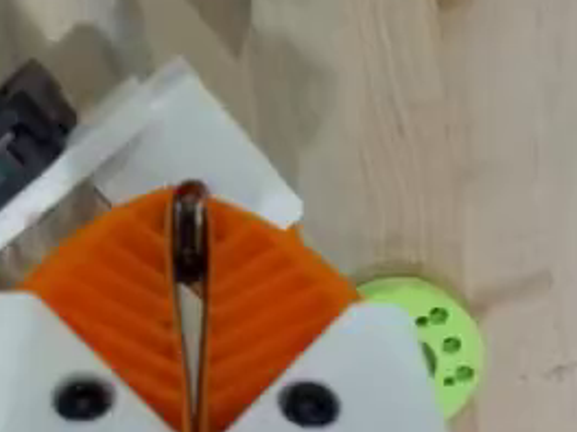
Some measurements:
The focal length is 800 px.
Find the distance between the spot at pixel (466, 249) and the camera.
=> 17.2 inches.
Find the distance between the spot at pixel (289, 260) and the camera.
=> 6.9 inches.
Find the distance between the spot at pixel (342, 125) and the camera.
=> 15.9 inches.
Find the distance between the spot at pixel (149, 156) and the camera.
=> 8.4 inches.
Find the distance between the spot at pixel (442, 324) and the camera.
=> 16.9 inches.
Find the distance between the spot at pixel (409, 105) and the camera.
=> 16.0 inches.
